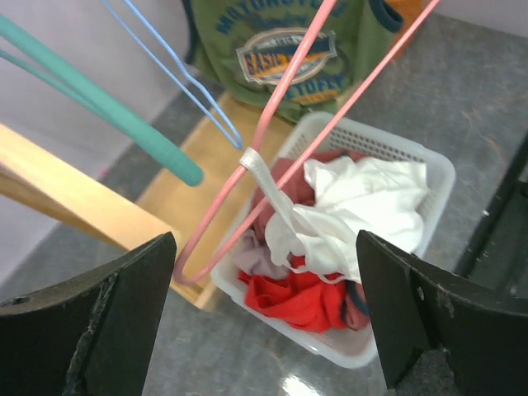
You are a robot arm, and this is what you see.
If arms enter from the left and right edges of the photo and the nearer arm always does the grasp, should the right arm take the white basket at 351,350? yes
If this photo were placed immediately to the left of another photo, would the white basket at 351,350 be closer to the join than to this photo's outer edge? yes
